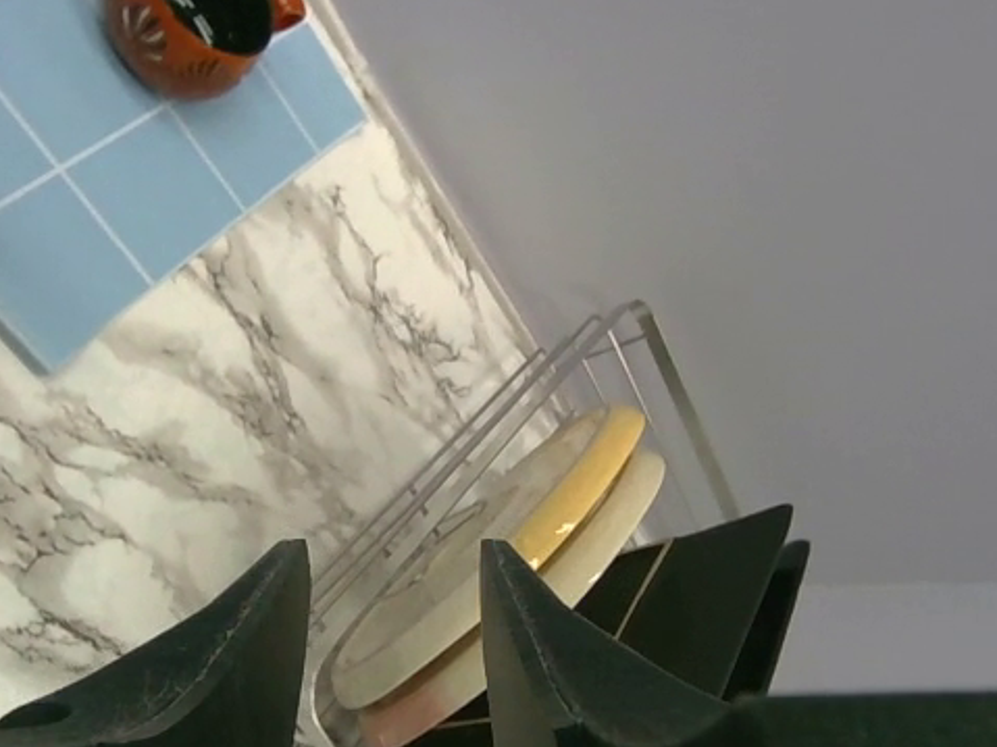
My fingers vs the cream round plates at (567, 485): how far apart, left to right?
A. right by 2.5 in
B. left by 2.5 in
A. right by 2.5 in
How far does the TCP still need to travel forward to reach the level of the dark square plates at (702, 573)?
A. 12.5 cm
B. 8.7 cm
A. 12.5 cm
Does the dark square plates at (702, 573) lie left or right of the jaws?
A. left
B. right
B. right
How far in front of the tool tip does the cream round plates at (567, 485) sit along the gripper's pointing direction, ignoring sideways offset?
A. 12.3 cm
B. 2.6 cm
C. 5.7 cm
A. 12.3 cm
